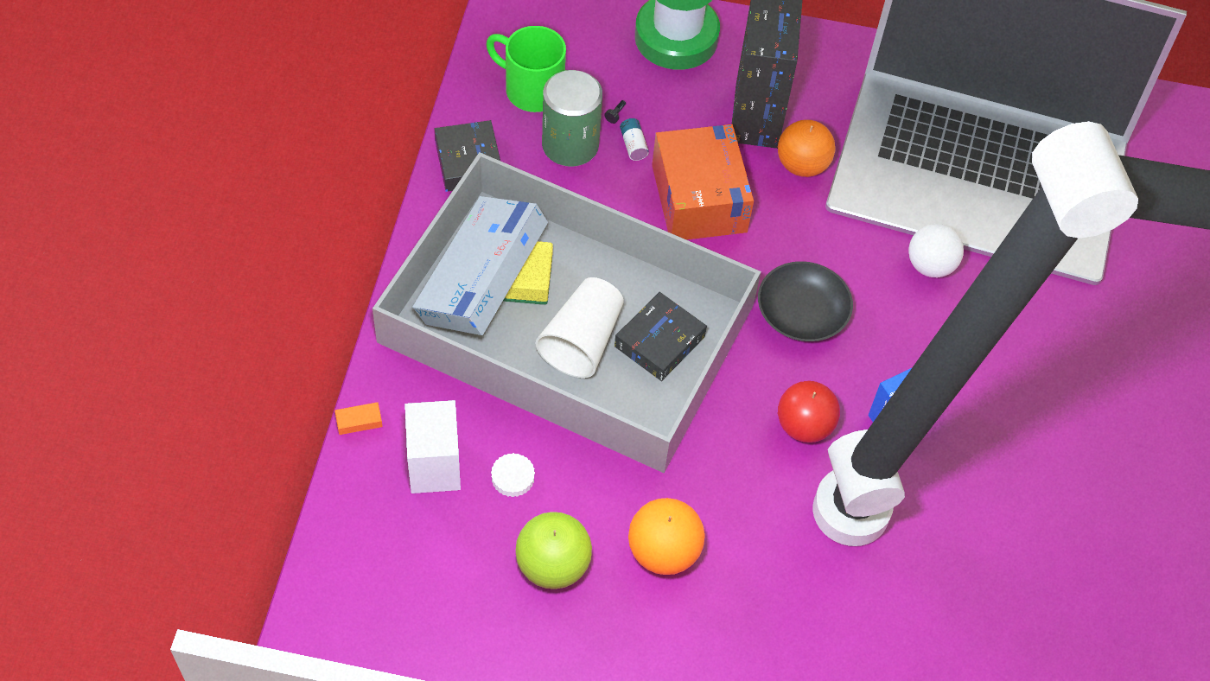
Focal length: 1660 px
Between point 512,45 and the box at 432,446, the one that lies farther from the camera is point 512,45.
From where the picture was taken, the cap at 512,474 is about 1.89 meters away.
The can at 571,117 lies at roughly 2.05 meters from the camera.
